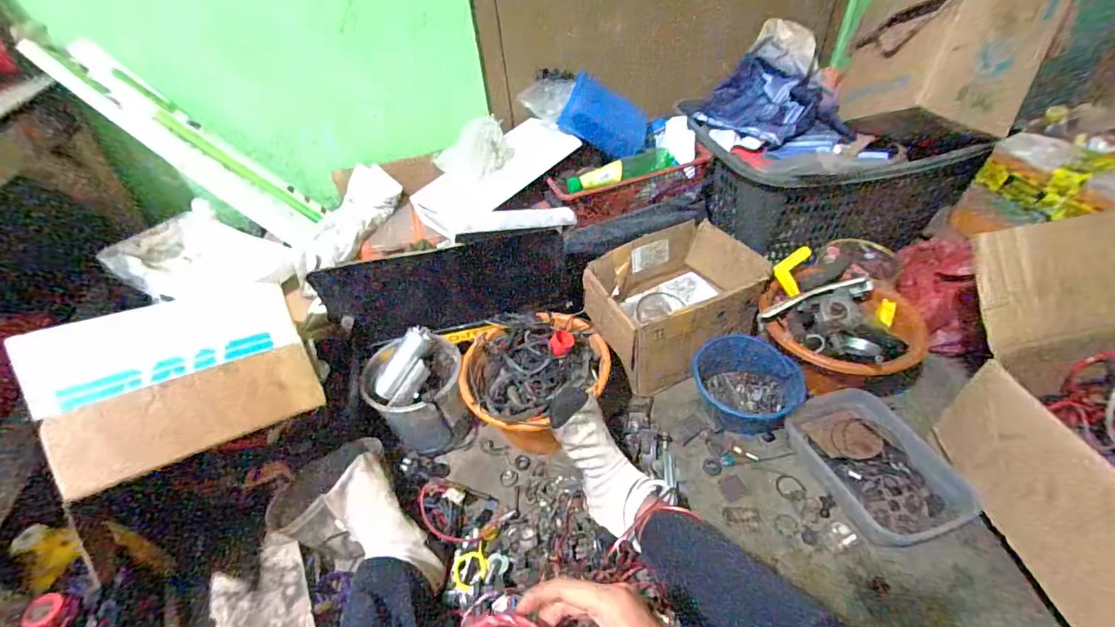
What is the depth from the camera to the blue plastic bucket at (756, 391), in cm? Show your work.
Opposite edges: (695, 383), (805, 383)
Physical size parallel to the image plane ≈ 20.2 cm
Apparent size = 805 - 695 = 110 px
Focal length ≈ 470 px
Distance from the camera = focal length · physical size / apparent size = 470 · 20.2 / 110 = 86.3 cm
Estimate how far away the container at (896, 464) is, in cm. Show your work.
Opposite edges: (812, 397), (940, 536)
Physical size parallel to the image plane ≈ 30.4 cm
Apparent size = √((940 - 812)² + (536 - 397)²) = 189 px
Distance from the camera = focal length · physical size / apparent size = 470 · 30.4 / 189 = 75.6 cm
